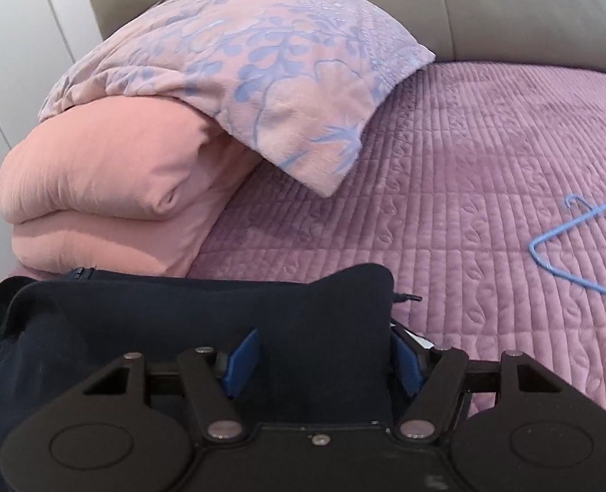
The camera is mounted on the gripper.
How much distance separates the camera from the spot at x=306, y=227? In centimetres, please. 28.3
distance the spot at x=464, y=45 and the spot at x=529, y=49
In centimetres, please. 13.2
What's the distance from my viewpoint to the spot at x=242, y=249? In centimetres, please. 28.8
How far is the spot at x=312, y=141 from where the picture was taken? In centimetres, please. 22.2
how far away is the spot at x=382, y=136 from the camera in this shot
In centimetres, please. 35.6
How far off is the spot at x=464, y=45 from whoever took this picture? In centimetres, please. 48.1
